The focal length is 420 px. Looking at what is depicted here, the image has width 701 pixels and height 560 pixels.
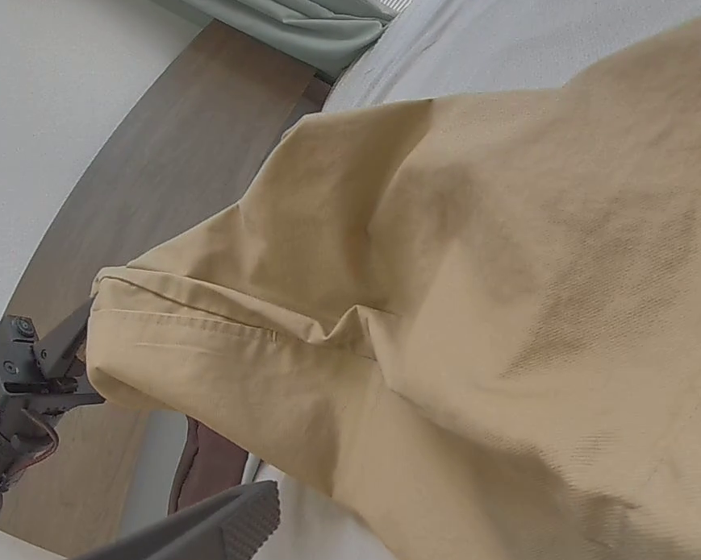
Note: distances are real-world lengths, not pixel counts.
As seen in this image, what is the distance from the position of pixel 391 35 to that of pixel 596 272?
1035 millimetres

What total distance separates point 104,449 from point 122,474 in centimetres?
6.4

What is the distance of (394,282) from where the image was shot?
229mm

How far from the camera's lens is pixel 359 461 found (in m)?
0.226

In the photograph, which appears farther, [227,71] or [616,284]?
[227,71]

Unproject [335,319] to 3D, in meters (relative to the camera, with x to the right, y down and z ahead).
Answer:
(-0.009, 0.024, 0.264)

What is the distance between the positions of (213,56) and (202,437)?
1.149 metres

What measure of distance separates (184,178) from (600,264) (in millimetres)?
1155

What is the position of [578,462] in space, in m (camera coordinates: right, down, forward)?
(0.041, 0.035, 0.067)

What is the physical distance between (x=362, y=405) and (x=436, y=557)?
0.336ft

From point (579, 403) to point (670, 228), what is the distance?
0.147 ft

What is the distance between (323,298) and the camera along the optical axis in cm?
26.2

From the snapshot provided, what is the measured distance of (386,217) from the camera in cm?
21.9

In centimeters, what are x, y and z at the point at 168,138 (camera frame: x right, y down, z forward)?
(-50.7, -37.3, 110.7)

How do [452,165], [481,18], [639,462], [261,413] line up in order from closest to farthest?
1. [639,462]
2. [452,165]
3. [261,413]
4. [481,18]

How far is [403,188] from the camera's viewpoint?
0.641 feet

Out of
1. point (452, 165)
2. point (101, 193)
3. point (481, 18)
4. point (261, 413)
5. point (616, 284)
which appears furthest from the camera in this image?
point (101, 193)

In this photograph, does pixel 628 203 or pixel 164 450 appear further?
pixel 164 450

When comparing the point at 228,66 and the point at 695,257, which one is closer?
the point at 695,257

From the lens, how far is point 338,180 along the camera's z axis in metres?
0.224

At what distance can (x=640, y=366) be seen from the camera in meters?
0.071

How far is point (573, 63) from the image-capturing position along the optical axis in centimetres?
20.4

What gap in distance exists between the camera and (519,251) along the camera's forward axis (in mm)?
111
